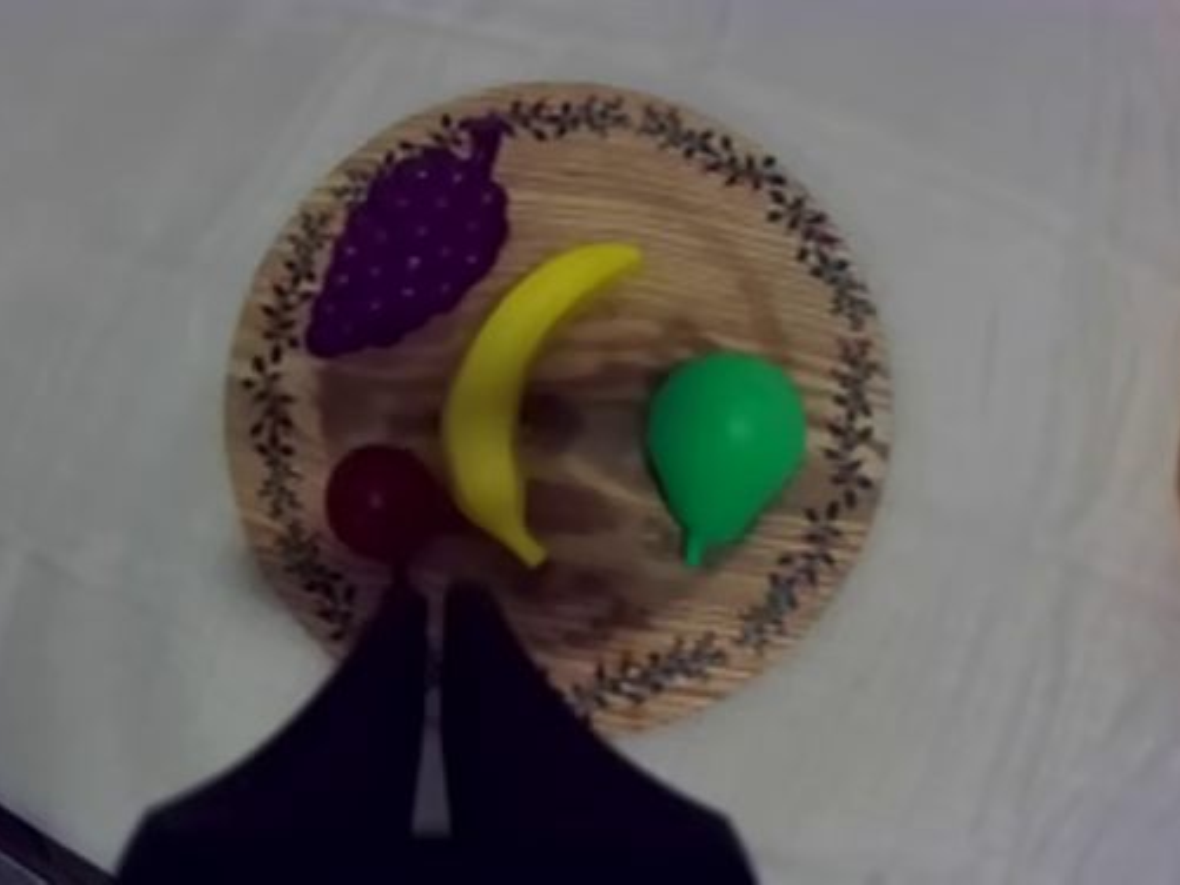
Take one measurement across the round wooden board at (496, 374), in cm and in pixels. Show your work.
Physical span ≈ 30.8 cm
Edges: (248, 300), (880, 490)
Apparent span = √((880 − 248)² + (490 − 300)²) = 660 px
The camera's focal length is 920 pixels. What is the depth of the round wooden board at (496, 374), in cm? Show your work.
Distance from the camera = focal length × physical span / apparent span = 920 × 30.8 / 660 = 42.9 cm
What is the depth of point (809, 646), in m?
0.39
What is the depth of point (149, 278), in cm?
44.9
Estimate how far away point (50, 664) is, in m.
0.43
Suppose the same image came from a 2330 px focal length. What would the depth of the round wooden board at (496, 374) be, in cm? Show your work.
Distance from the camera = focal length × physical span / apparent span = 2330 × 30.8 / 660 = 108.7 cm
